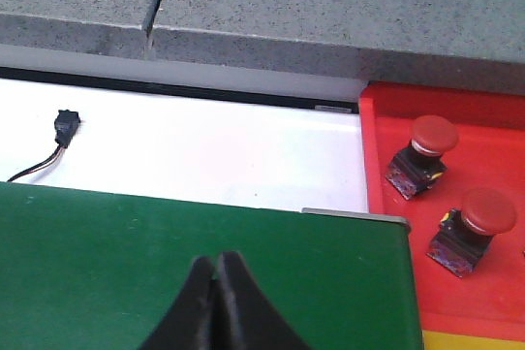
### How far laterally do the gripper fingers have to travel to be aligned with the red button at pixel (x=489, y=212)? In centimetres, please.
Right 19.5 cm.

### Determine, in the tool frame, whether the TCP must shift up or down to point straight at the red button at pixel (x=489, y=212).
Down.

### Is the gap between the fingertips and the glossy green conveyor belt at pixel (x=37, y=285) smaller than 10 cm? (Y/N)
N.

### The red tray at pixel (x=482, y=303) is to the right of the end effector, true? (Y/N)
Y.

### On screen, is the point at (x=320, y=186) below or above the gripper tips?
Above.

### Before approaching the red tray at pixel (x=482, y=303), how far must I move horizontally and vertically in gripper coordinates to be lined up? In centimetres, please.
Right 21.1 cm, down 16.9 cm.

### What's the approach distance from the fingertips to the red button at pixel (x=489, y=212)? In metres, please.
0.215 m.

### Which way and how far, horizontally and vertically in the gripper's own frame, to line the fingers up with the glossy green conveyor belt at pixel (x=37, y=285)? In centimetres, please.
Left 12.0 cm, down 11.7 cm.

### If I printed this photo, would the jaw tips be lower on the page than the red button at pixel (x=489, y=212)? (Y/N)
Y.

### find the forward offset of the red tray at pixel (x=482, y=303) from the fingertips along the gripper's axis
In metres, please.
0.223 m.

